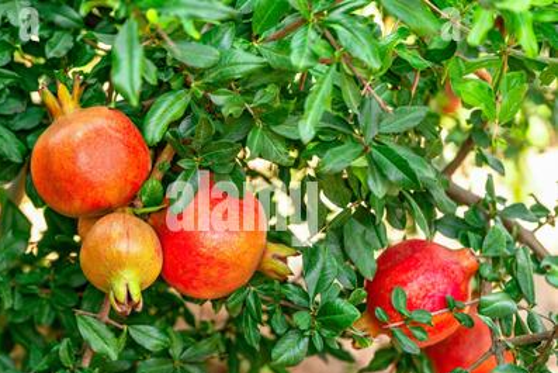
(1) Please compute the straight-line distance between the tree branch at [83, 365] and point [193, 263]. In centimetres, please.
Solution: 13.2 centimeters.
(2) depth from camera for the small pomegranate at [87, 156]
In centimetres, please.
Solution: 84.9 centimeters.
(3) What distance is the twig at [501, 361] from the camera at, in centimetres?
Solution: 95.0 centimeters.
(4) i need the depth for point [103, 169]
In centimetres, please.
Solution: 85.3 centimeters.
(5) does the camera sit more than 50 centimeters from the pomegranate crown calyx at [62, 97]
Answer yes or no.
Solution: Yes.
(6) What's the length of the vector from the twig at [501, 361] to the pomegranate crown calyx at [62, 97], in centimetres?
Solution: 36.2 centimeters.
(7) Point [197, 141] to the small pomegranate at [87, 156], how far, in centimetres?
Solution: 7.6 centimeters.
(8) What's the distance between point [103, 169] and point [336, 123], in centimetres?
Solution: 16.0 centimeters.
